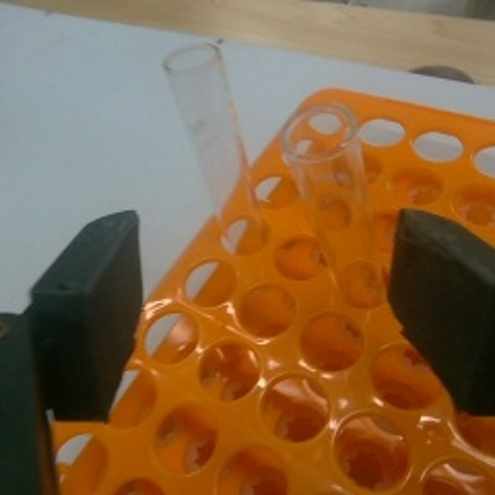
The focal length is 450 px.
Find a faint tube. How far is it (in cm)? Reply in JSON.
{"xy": [194, 67], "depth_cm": 11.3}
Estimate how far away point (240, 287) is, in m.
0.150
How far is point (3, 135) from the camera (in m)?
0.317
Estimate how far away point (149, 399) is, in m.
0.135
